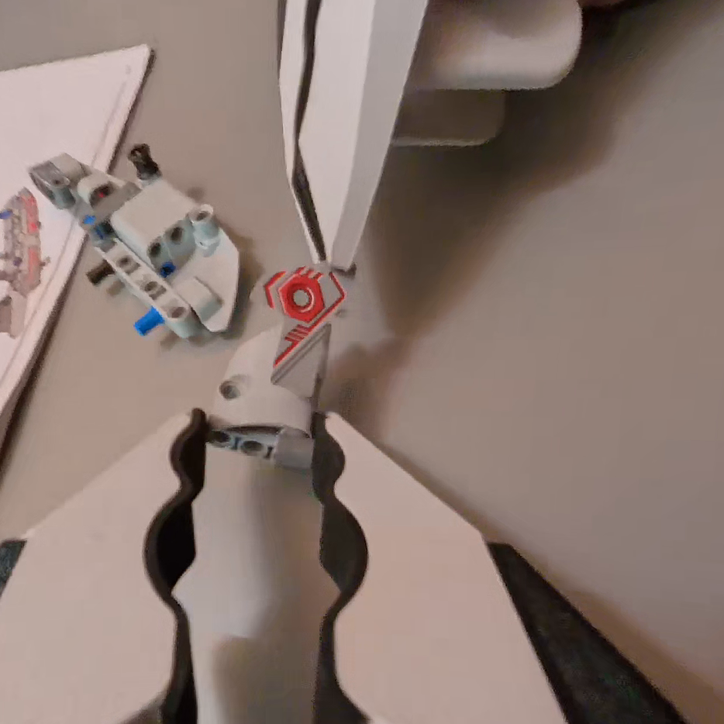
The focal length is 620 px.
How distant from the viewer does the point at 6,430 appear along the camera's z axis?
7.34 inches

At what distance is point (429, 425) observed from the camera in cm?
16.4

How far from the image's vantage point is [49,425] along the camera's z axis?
0.604 ft

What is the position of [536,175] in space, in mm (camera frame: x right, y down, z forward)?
(44, -46, 197)

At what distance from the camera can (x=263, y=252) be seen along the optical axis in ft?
0.67

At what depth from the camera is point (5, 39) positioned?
29.5 centimetres

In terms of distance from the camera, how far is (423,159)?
0.685 feet

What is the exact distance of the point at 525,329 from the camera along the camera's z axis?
173mm

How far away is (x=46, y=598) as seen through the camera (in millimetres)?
74

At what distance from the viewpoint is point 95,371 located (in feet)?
0.63
